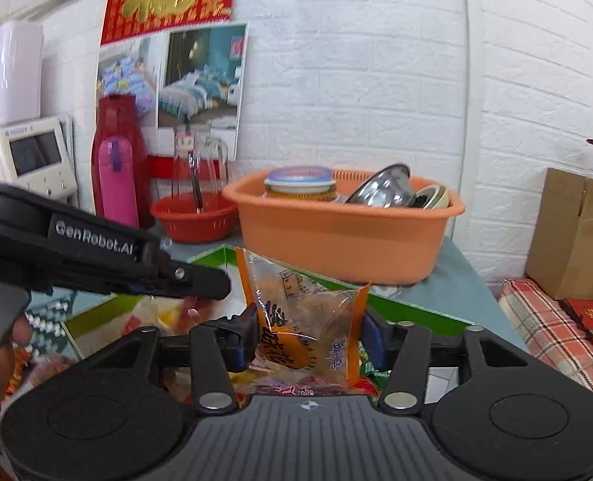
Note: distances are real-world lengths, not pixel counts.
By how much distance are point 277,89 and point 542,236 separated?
62.4 cm

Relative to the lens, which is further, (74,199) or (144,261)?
(74,199)

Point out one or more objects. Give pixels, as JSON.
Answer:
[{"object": "clear bag", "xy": [304, 317]}]

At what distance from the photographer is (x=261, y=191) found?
51.5 cm

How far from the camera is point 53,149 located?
0.60m

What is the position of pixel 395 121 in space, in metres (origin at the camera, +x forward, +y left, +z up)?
(0.538, -0.184, 0.222)

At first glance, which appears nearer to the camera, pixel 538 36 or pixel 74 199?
pixel 538 36

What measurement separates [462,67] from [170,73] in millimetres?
581

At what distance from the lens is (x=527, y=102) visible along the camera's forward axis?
0.46 meters

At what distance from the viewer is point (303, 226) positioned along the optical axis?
1.218 feet

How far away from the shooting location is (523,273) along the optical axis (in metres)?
0.59

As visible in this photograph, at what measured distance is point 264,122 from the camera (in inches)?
22.85

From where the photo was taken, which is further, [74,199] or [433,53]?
[74,199]

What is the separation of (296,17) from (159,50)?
293 mm

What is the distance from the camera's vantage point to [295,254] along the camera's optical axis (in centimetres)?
39.6

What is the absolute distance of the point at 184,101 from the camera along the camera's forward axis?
56.4 centimetres

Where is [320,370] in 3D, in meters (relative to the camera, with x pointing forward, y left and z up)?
(0.132, -0.010, -0.058)

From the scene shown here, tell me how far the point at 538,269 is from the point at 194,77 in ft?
2.67
